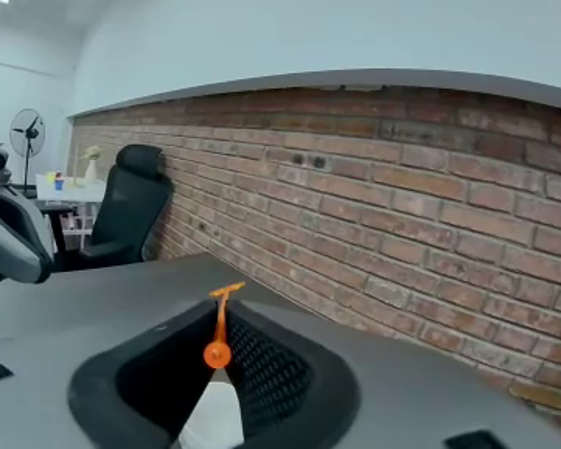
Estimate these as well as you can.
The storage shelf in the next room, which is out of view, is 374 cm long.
Along the viewing direction, how far away is the pedestal fan at <28, 125>?
approximately 219.2 cm
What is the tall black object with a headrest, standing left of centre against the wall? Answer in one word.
Chair
From the pedestal fan at <28, 125>, how far is the spot at pixel <72, 39>?
approximately 170.7 cm
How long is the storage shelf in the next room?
374 cm long
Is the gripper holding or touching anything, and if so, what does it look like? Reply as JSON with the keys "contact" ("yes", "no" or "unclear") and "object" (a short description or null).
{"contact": "unclear", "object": null}
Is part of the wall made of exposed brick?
Yes, it is.
